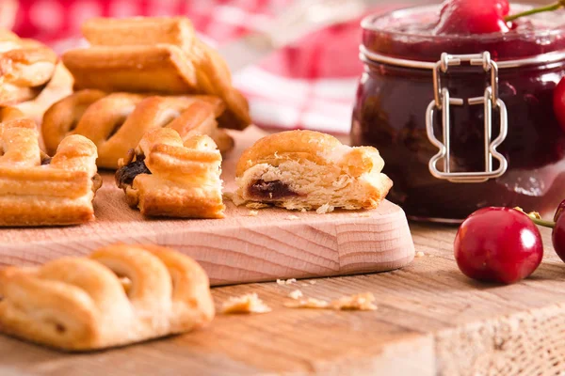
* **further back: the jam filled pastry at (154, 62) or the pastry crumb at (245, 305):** jam filled pastry
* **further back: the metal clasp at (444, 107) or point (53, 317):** metal clasp at (444, 107)
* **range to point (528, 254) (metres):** 0.39
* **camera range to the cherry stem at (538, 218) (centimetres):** 42
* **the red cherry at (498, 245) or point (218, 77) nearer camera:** red cherry at (498, 245)
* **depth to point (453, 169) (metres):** 0.43
